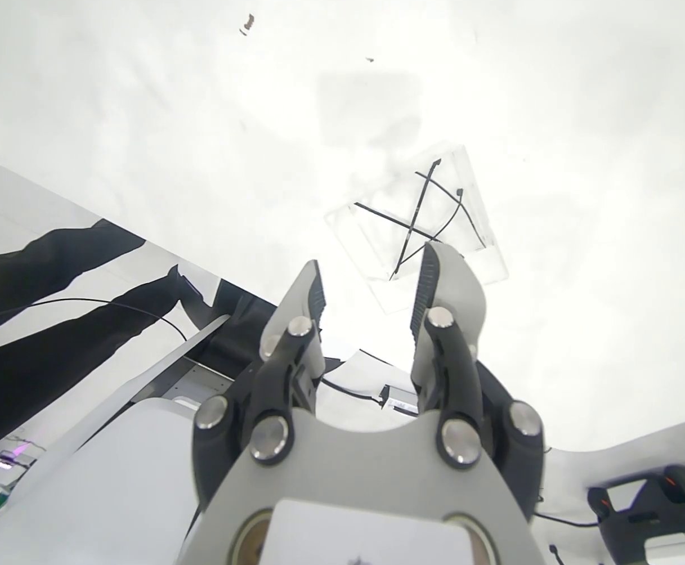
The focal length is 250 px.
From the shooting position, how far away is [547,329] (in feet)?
0.71

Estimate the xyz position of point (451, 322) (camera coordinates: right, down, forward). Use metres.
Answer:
(0.037, 0.013, 0.083)

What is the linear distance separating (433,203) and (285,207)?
0.393 feet

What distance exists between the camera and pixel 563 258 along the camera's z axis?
6.92 inches

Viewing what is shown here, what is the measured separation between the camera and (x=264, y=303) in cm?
73.3

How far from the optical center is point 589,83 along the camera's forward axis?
0.12 m

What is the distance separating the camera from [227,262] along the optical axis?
261 mm

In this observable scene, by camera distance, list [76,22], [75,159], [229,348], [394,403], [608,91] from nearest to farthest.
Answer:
1. [608,91]
2. [76,22]
3. [75,159]
4. [229,348]
5. [394,403]

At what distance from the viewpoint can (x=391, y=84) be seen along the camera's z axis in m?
0.14

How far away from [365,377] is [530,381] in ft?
4.00

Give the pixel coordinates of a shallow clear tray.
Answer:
(480,219)

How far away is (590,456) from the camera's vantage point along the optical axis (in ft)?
4.43

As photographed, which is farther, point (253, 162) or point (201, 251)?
point (201, 251)

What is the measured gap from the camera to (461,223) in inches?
7.10

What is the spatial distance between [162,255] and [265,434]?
4.632ft

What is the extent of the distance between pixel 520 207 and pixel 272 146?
18.7 cm

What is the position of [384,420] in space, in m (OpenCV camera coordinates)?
(0.266, 0.823, 1.574)

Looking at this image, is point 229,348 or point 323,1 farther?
point 229,348
